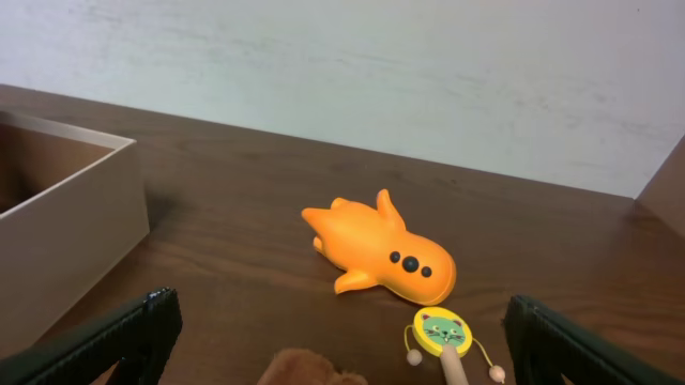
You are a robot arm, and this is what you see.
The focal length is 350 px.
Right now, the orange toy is 214 mm from the gripper tips.
